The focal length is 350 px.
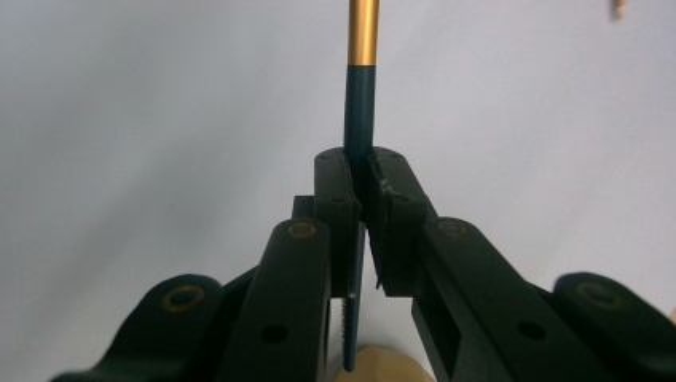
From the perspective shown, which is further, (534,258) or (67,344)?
(534,258)

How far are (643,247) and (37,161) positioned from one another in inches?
15.76

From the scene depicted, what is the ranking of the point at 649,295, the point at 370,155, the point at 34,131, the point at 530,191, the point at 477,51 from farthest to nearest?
1. the point at 649,295
2. the point at 530,191
3. the point at 477,51
4. the point at 34,131
5. the point at 370,155

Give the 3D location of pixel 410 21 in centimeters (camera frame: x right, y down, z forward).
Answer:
(4.1, -9.3, 18.9)

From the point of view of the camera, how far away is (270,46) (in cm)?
17.3

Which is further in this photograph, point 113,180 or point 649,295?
point 649,295

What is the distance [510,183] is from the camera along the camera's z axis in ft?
0.743

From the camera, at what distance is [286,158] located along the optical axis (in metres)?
0.185

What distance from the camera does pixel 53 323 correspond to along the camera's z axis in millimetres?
168

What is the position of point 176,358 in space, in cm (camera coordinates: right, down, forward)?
(-2.0, 2.1, 4.3)

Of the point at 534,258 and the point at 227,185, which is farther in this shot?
the point at 534,258

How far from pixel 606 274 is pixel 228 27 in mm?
315

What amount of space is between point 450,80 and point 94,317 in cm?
22.9

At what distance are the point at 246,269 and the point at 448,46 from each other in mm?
170

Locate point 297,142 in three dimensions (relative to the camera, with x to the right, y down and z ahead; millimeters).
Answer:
(-21, -26, 185)

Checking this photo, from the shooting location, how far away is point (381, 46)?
18.7 centimetres

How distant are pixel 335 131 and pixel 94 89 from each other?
11.5cm

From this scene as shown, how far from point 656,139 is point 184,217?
32.8 centimetres

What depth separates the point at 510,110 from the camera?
21.6 cm

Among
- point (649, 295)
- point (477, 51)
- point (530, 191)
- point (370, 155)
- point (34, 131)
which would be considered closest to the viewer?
point (370, 155)

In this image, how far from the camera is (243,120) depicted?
176 mm

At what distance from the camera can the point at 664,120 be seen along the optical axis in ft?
0.830

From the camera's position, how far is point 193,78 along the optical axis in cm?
16.6
